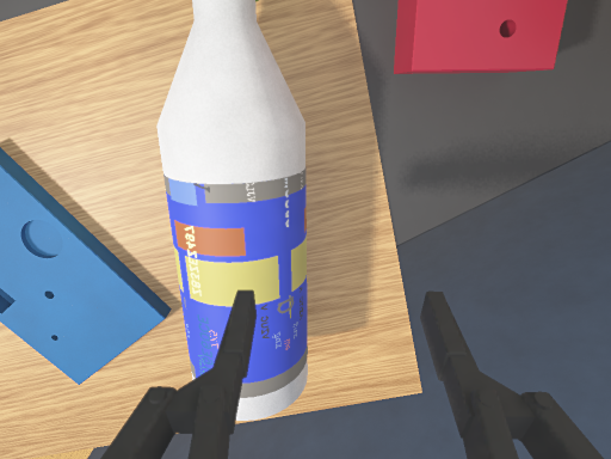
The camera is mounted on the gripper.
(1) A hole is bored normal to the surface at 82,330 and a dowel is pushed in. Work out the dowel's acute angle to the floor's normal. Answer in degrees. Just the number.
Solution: 0
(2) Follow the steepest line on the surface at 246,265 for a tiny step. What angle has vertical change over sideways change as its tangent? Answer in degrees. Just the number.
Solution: 15
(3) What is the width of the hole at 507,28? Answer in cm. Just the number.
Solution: 0.7
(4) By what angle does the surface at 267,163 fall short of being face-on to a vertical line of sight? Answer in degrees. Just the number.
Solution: 35
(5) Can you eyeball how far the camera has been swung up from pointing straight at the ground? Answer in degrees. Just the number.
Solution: 21
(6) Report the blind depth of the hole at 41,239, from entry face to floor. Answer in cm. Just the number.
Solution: 0.4
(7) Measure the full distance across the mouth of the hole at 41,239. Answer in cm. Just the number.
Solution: 2.5
